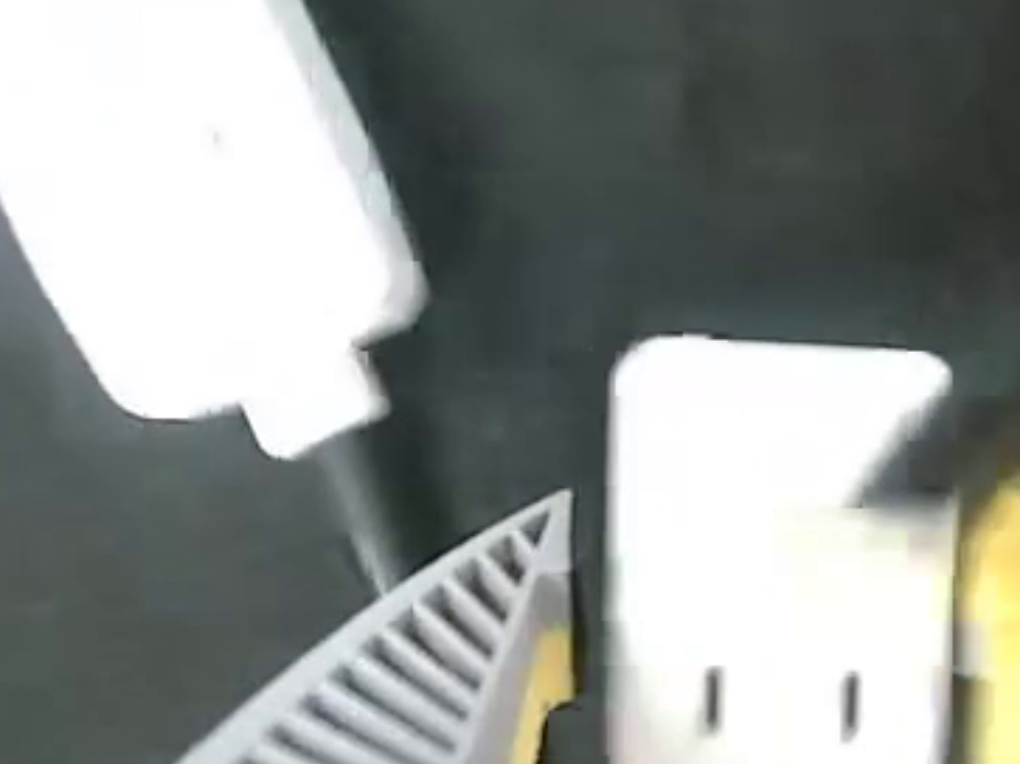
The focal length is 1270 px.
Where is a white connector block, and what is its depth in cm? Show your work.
Location: (779, 616)
Edge pixels: (611, 650), (948, 650)
Size in pixels = 948 - 611 = 337 px
Physical size ≈ 2.9 cm
Distance from the camera = focal length · physical size / size in pixels = 1270 · 2.9 / 337 = 10.9 cm
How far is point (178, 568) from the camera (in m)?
0.133
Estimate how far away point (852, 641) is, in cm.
10.8
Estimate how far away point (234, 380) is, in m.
0.120
